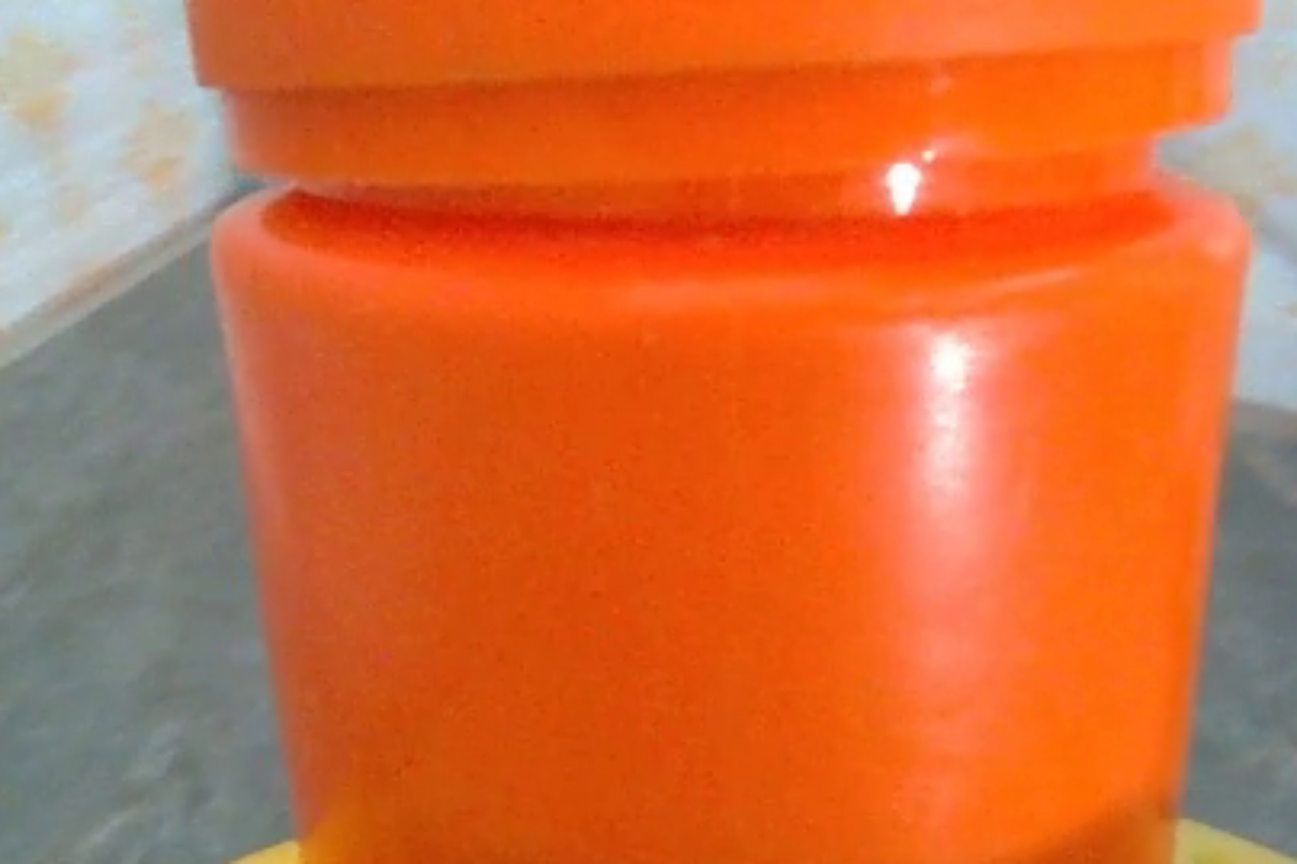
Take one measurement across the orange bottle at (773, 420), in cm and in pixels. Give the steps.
True size ≈ 4.2 cm
Endpoints: (242, 420), (1221, 420)
Apparent size = 1221 - 242 = 979 px
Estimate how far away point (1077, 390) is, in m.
0.048
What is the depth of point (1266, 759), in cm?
43.0
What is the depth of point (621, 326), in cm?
4.4
